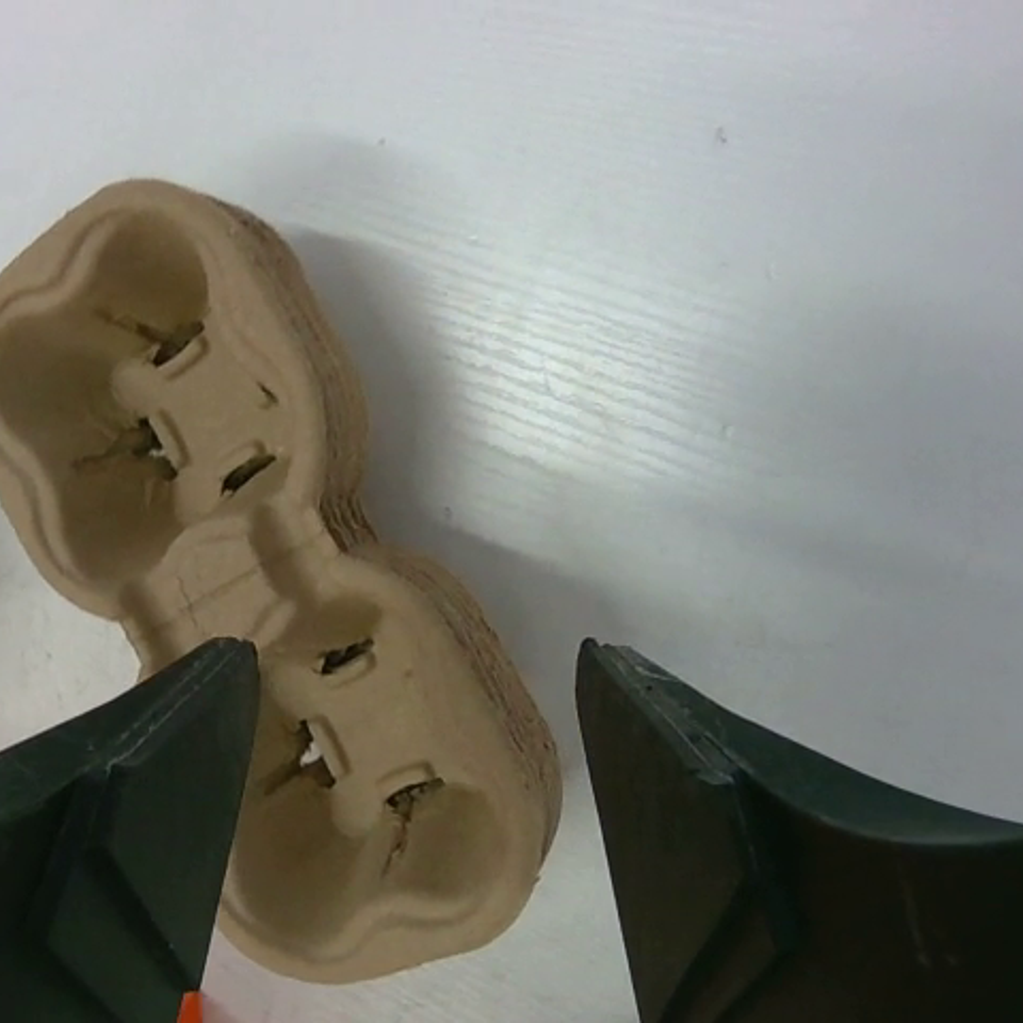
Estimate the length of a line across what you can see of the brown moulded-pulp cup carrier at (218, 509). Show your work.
Actual span ~ 21.3 cm
Endpoints: (66, 215), (449, 953)
Span in pixels = sqrt((449 - 66)**2 + (953 - 215)**2) = 831 px
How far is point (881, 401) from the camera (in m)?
0.219
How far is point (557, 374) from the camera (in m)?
0.247
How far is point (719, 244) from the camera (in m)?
0.228
